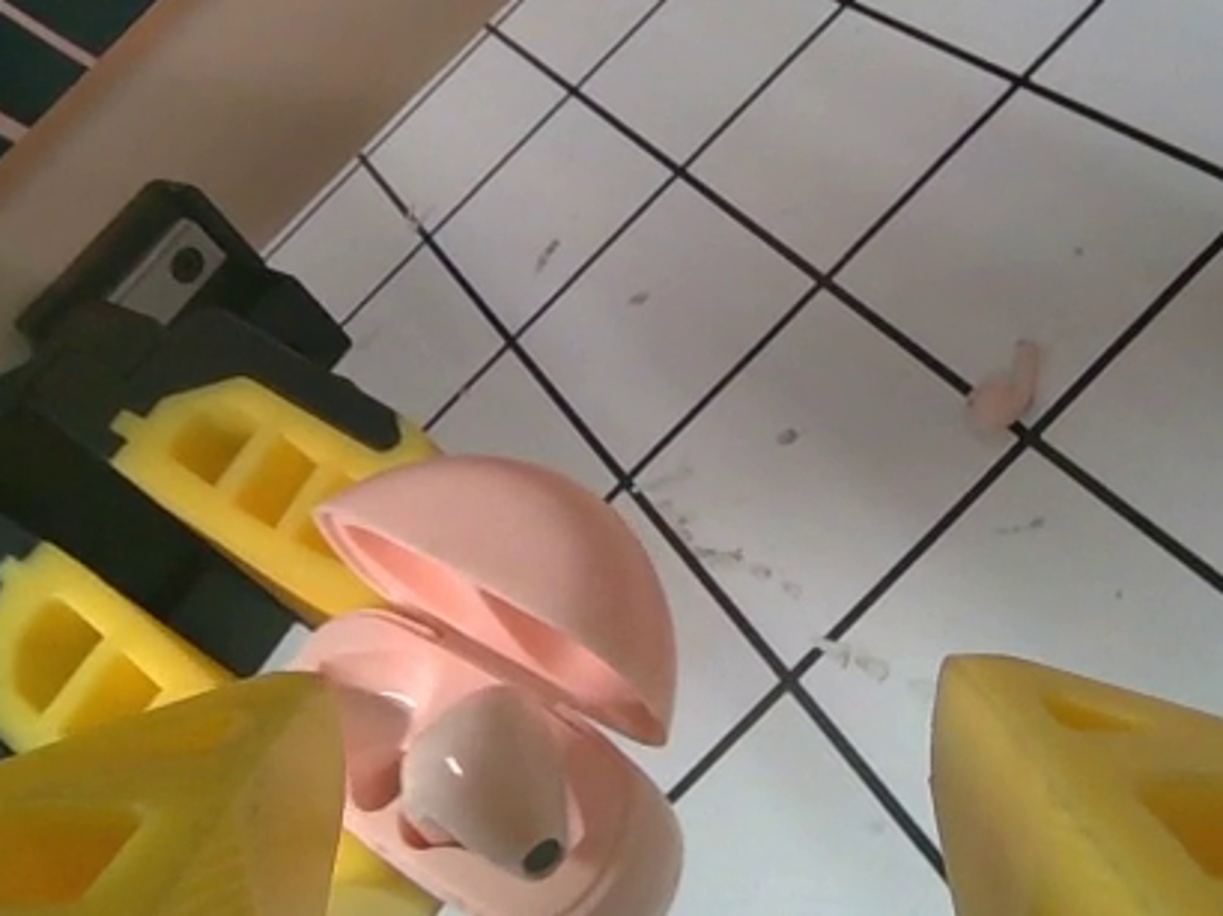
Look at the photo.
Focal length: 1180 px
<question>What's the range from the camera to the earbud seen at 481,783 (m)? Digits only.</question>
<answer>0.101</answer>
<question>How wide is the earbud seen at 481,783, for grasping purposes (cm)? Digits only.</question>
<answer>1.4</answer>
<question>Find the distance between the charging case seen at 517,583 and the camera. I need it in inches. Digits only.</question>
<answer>4.3</answer>
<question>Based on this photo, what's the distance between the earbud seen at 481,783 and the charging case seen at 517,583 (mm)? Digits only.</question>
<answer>17</answer>
